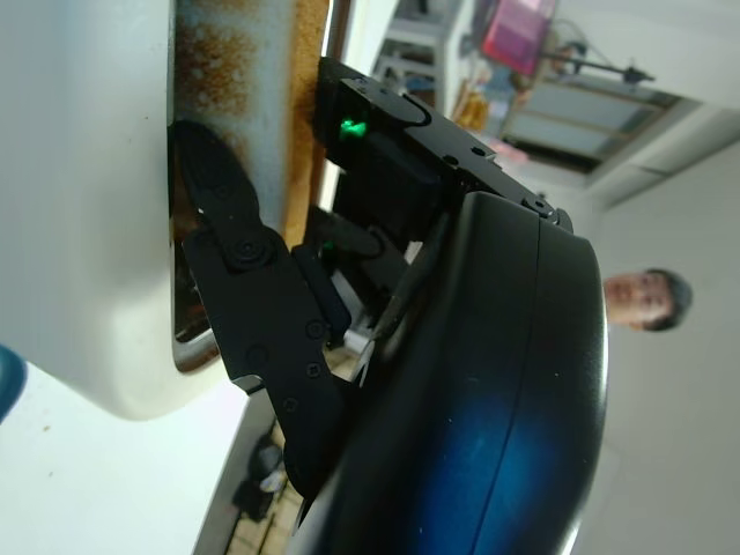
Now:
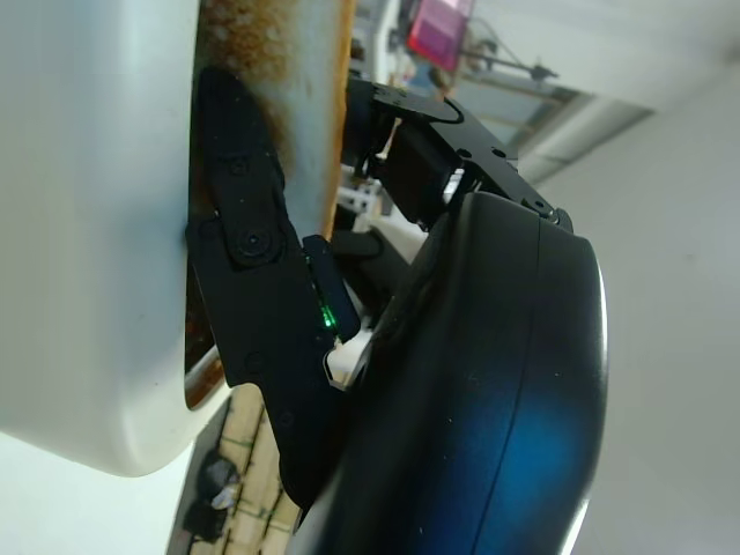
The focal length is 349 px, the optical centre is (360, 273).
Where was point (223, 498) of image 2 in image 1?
[271, 482]
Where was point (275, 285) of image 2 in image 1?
moved
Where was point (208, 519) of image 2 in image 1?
[255, 500]
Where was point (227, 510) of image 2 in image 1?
[273, 494]
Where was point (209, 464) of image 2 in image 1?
[262, 447]
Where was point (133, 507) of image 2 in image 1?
[178, 470]
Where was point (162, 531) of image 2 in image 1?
[203, 498]
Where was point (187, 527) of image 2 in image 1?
[236, 503]
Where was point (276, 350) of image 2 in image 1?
moved
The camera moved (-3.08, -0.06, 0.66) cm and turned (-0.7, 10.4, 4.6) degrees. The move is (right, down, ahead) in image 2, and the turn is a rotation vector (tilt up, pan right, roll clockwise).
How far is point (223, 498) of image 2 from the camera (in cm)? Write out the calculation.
Match in image 1: (271, 482)
Lens distortion: small
Without the rotation = (271, 482) rotated by (0.7, -10.4, -4.6) degrees = (219, 498)
Shift in x = 219 - 223 = -4 px, too small to triangulate
Estimated depth ≈ 260.3 cm
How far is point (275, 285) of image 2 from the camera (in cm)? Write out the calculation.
Match in image 1: it moved, so can't triangulate
Estimated depth ≈ 7.5 cm
